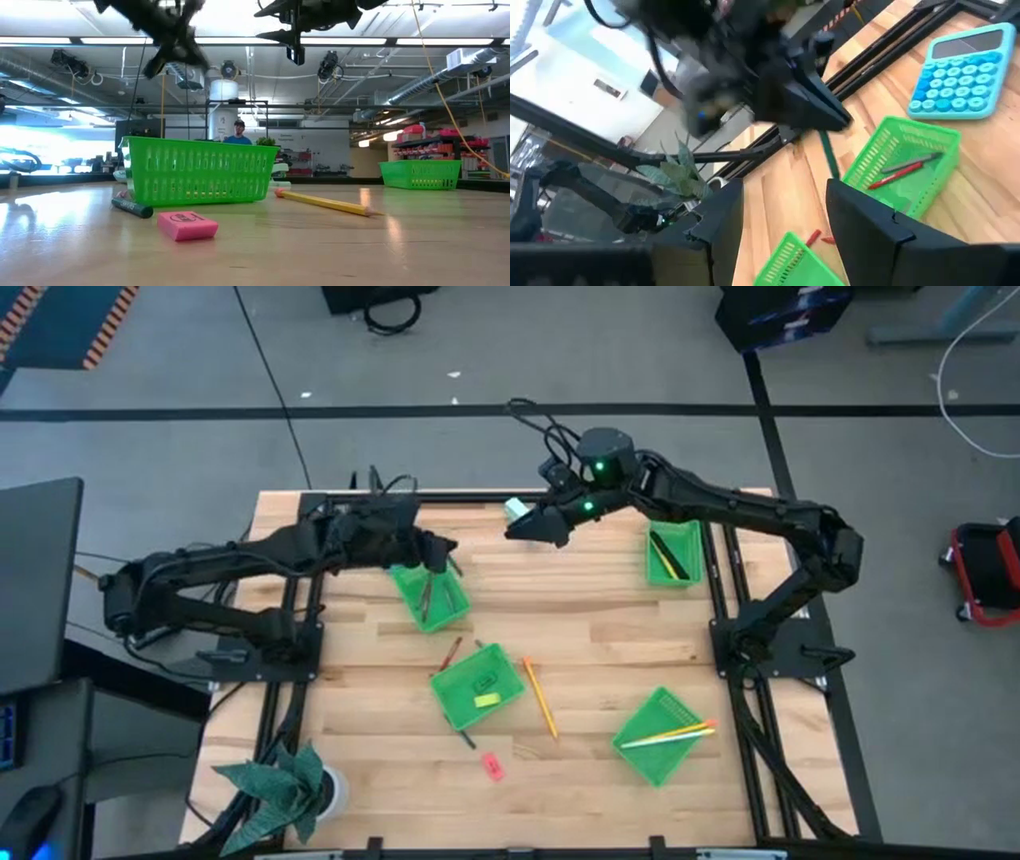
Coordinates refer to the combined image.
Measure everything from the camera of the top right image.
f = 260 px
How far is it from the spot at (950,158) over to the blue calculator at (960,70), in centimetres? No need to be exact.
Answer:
16 centimetres
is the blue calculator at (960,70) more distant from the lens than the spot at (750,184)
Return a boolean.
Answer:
false
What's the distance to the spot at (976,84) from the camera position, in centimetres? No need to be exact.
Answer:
37 centimetres
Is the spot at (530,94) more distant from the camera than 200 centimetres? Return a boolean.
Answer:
true
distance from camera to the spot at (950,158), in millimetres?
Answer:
320 millimetres
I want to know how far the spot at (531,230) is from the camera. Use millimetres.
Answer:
550 millimetres
